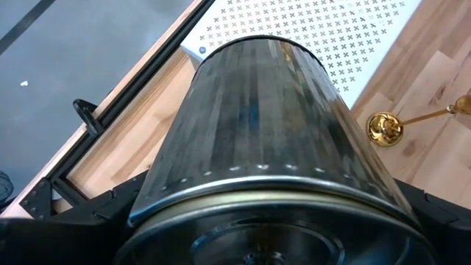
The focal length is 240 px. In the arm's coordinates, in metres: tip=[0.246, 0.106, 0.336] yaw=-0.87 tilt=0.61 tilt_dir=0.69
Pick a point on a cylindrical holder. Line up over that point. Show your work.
Cylindrical holder: at (257, 132)
Where the gripper would land: (259, 176)
Offset right in the picture ~ -0.005 m
Offset up in the picture ~ 0.008 m
Picture right, in the arm's axes = (cos(yaw), sin(yaw)) = (cos(-0.87), sin(-0.87)) = (0.645, -0.764)
Picture up, in the arm's axes = (-sin(yaw), cos(yaw)) = (0.764, 0.645)
Move = offset right * picture right + offset up * picture up = -0.005 * (0.645, -0.764) + 0.008 * (0.764, 0.645) = (0.003, 0.009) m
New position = tip + move = (0.246, 0.106) + (0.003, 0.009) = (0.249, 0.115) m
Length of the move = sqrt(0.003**2 + 0.009**2) = 0.009 m
Lined up before moving (within 0.02 m)? 0.009 < 0.02, so yes
